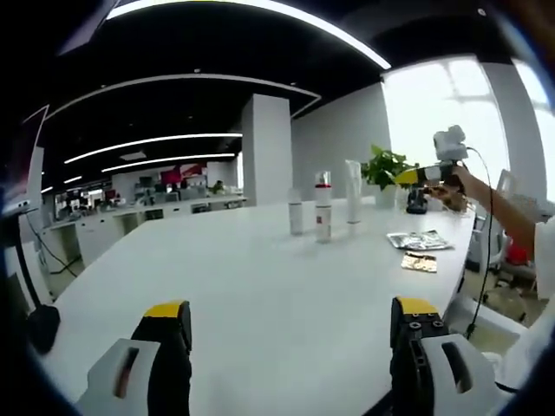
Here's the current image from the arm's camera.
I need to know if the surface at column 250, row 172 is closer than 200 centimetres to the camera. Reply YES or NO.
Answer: NO
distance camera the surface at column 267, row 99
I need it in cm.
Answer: 268.4 centimetres
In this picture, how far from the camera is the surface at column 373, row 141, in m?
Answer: 2.296 metres
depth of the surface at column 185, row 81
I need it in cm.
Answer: 188.3 centimetres
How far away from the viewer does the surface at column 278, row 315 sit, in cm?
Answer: 17.6 centimetres
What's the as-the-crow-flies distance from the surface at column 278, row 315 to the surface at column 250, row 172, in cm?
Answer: 296.9 centimetres
